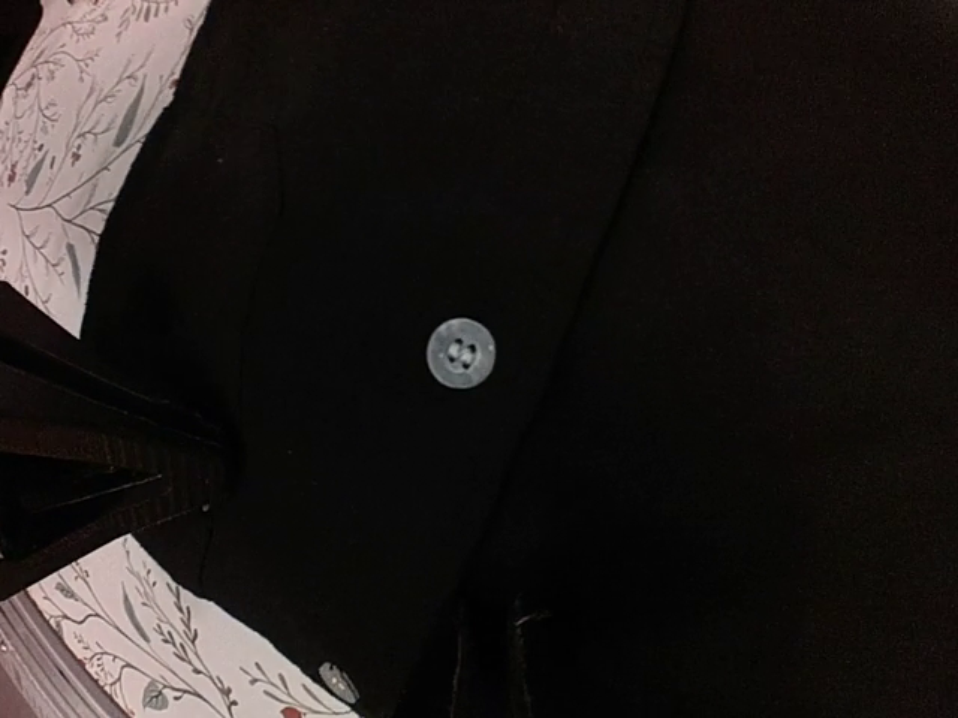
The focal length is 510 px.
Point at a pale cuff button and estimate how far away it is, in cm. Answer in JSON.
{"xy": [460, 352], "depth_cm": 10.7}
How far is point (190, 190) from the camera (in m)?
0.130
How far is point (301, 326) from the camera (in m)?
0.120
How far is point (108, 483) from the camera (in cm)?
10.4
